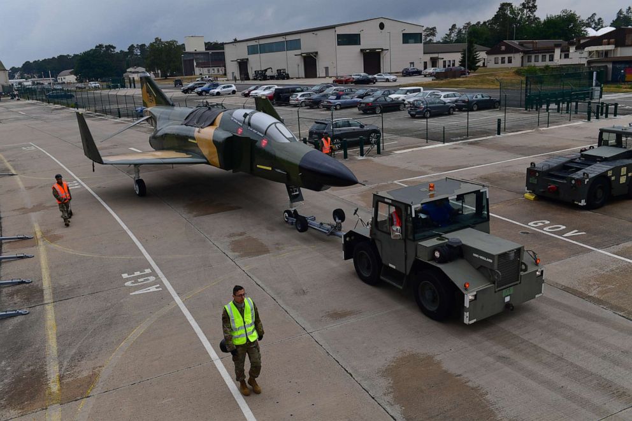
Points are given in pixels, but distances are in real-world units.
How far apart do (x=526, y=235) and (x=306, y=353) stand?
322 inches

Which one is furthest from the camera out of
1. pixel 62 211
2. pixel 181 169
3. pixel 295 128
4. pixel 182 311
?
pixel 295 128

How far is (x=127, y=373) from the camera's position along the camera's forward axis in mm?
8664

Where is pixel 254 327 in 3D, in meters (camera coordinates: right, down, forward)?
(-0.91, 1.73, 7.65)

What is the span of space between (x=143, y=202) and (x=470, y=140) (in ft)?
60.8

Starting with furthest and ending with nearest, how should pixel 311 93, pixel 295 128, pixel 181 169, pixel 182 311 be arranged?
1. pixel 311 93
2. pixel 295 128
3. pixel 181 169
4. pixel 182 311

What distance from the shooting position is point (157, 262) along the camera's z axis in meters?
13.7

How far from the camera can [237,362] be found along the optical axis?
7.71 meters

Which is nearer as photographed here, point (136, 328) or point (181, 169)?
point (136, 328)

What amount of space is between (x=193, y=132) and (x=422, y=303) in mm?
12573

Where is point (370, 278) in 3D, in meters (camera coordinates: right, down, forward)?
(1.21, 1.50, 11.42)

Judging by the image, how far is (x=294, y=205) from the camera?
1619 cm

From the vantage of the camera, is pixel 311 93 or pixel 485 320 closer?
pixel 485 320

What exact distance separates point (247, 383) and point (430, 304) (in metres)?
3.80

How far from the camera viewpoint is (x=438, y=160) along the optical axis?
24.7 meters

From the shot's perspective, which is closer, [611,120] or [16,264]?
[16,264]

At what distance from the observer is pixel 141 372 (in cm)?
867

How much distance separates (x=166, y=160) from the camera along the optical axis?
19234 mm

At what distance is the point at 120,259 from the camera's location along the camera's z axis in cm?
1405

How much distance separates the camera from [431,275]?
9.52 m

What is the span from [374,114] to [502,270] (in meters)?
35.0

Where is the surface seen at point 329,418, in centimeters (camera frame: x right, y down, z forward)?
(18, 294, 726)

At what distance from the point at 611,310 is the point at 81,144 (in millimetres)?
34233
